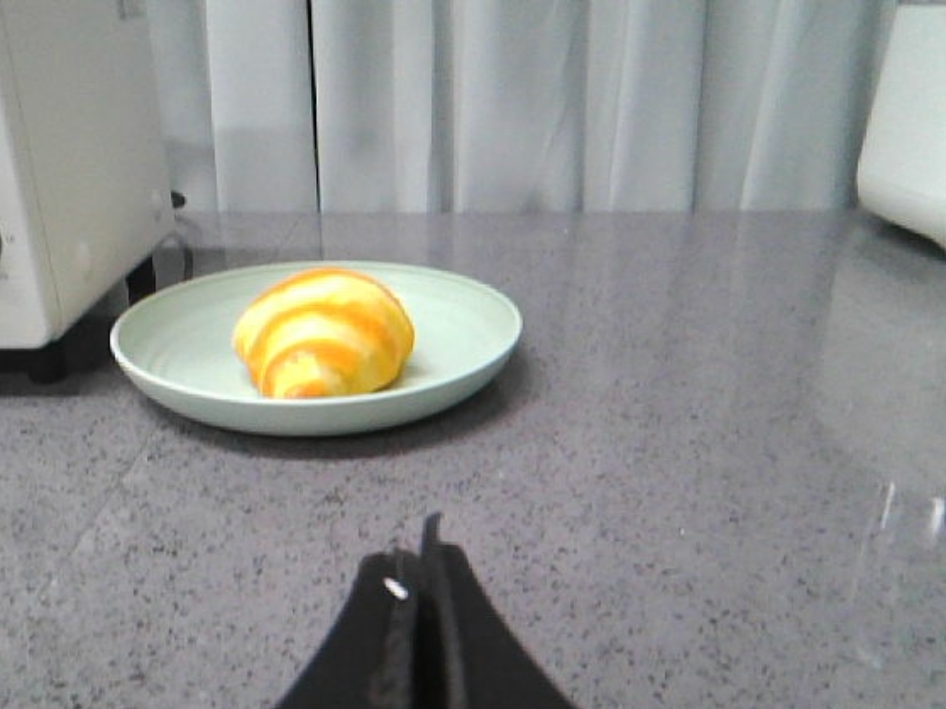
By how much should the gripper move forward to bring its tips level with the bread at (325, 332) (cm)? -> 23.9cm
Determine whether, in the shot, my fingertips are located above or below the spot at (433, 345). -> below
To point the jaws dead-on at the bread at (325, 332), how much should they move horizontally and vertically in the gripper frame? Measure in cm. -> left by 3.6cm, down by 3.1cm
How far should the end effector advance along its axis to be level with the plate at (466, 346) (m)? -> 0.312m
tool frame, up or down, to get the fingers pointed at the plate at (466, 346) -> down
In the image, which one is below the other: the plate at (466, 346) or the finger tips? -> the finger tips
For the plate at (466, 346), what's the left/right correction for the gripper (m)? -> right by 0.029m
